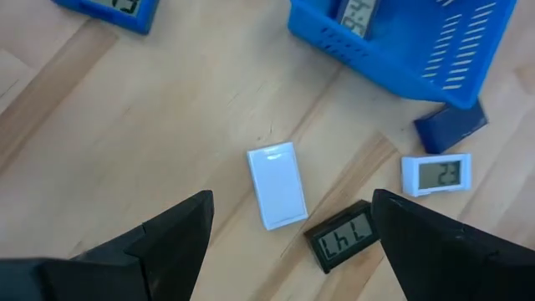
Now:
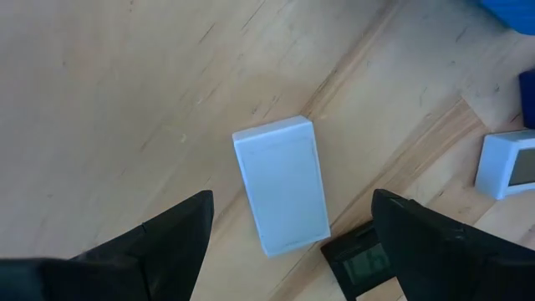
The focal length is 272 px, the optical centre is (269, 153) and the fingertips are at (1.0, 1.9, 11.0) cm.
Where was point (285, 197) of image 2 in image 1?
[278, 187]
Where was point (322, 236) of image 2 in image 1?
[303, 215]
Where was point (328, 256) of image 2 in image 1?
[309, 236]
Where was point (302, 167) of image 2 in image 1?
[288, 168]
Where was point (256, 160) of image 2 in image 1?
[261, 163]
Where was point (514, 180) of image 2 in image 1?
[422, 185]
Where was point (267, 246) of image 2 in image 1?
[268, 222]
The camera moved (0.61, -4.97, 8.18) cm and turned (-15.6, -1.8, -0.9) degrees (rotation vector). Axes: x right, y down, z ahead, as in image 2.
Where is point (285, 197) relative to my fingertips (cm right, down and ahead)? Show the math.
Match in image 1: (278, 187)
Lens distortion: small
With the camera's turn undone = (278, 187) rotated by (15.6, 1.8, 0.9) degrees = (287, 113)
Parallax in y = 113 - 197 = -84 px
Pixels from centre = 113 - 153 = -40 px
Depth = (focal length * move down - pixels from centre * move ahead) / parallax = (272 * (-4.97) - (-40) * 8.18) / (-84) = (-1351.84 - (-327.2)) / (-84) = -1024.64 / (-84) = 12.2 cm
Right of the camera = (x - centre x) * depth / focal length = (285 - 269) * 12.2 / 272 = 0.7 cm
Down from the camera = (y - centre y) * depth / focal length = (197 - 153) * 12.2 / 272 = 2.0 cm
From the fingertips = (right, down, depth) - fingertips = (0.7, 2.0, 12.2) - (1.0, 1.9, 11.0) = (-0.3, 0.1, 1.2) cm
Between the fingers? maybe
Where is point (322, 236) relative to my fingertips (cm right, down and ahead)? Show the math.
Match in image 1: (303, 215)
Lens distortion: small
With the camera's turn undone = (303, 215) rotated by (15.6, 1.8, 0.9) degrees = (310, 141)
Parallax in y = 141 - 236 = -95 px
Pixels from centre = 141 - 153 = -12 px
Depth = (focal length * move down - pixels from centre * move ahead) / parallax = (272 * (-4.97) - (-12) * 8.18) / (-95) = (-1351.84 - (-98.16)) / (-95) = -1253.68 / (-95) = 13.2 cm
Right of the camera = (x - centre x) * depth / focal length = (322 - 269) * 13.2 / 272 = 2.6 cm
Down from the camera = (y - centre y) * depth / focal length = (236 - 153) * 13.2 / 272 = 4.0 cm
From the fingertips = (right, down, depth) - fingertips = (2.6, 4.0, 13.2) - (1.0, 1.9, 11.0) = (1.6, 2.1, 2.2) cm
Between the fingers? no
